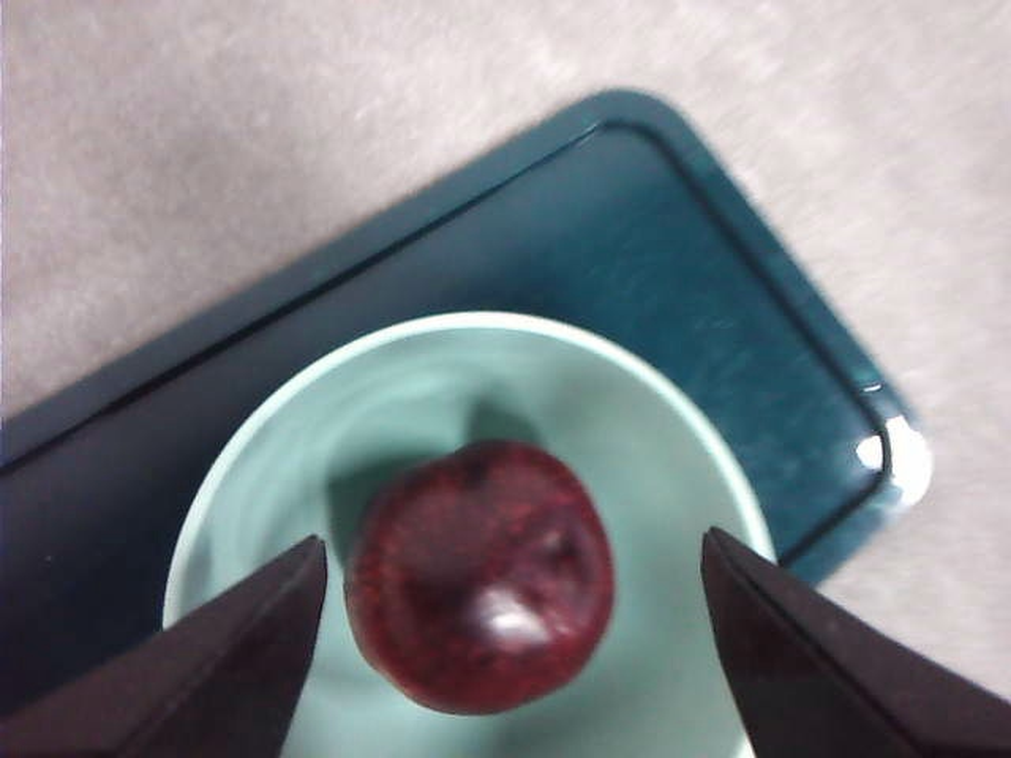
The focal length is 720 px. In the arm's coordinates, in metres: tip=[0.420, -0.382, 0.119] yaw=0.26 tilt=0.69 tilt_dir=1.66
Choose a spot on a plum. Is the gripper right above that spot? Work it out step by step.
Plum: pixel (479, 575)
Where the gripper would land: (504, 563)
Gap right in the picture ≈ -0.006 m
Gap up in the picture ≈ -0.003 m
Picture right, in the arm's axes = (cos(yaw), sin(yaw)) = (cos(0.26), sin(0.26)) = (0.966, 0.257)
Picture up, in the arm's axes = (-sin(yaw), cos(yaw)) = (-0.257, 0.966)
Move = gap right × picture right + gap up × picture up = -0.006 × (0.966, 0.257) + (-0.003) × (-0.257, 0.966) = (-0.005, -0.004) m
New position = tip + move = (0.420, -0.382) + (-0.005, -0.004) = (0.415, -0.386) m
Length of the move = √((-0.005)² + (-0.004)²) = 0.006 m
Lined up (within 0.02 m)? 0.006 < 0.02, so yes
